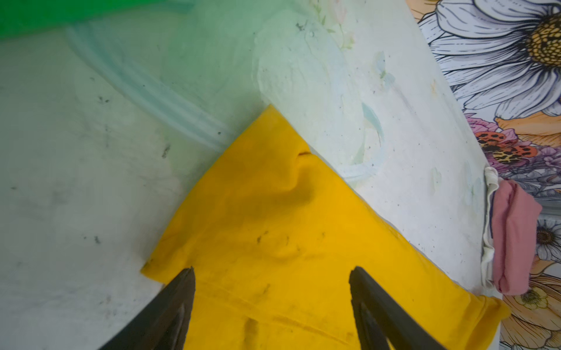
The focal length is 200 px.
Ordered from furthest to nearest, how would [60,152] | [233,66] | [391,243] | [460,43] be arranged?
[460,43], [391,243], [233,66], [60,152]

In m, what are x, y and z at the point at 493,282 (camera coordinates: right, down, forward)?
(0.480, 0.232, 0.430)

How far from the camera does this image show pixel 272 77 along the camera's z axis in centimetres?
15.5

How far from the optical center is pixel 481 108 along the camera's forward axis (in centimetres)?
41.2

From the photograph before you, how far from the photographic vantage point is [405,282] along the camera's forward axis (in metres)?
0.243

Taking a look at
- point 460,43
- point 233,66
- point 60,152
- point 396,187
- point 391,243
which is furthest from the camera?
point 460,43

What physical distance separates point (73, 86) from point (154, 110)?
3.4cm

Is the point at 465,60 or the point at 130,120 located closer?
the point at 130,120

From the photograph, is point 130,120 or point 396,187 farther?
point 396,187

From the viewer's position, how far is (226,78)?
0.135m

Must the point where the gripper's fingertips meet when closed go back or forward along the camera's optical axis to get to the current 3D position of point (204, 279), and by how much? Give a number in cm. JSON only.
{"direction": "forward", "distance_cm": 2.4}

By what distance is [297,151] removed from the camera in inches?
5.81

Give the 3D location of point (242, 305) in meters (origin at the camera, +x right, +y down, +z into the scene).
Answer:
(-0.021, 0.086, 0.132)

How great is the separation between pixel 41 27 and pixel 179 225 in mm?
107

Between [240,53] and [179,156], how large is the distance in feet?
0.265

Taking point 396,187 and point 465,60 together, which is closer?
point 396,187

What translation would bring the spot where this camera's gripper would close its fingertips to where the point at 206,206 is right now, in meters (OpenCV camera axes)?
(-0.041, -0.029, 0.027)

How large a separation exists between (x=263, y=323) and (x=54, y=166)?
151 mm

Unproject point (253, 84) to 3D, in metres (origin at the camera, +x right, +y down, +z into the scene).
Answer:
(-0.015, -0.058, 0.146)

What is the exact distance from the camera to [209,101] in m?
0.129

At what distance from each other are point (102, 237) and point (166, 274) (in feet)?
0.120

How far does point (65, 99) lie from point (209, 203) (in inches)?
3.26

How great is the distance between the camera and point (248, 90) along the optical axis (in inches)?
5.65

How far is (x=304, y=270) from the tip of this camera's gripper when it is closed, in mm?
77

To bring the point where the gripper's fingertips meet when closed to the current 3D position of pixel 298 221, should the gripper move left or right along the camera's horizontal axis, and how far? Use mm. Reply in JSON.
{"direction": "right", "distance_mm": 20}

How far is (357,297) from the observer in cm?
8.9

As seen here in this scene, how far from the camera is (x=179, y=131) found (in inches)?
4.68
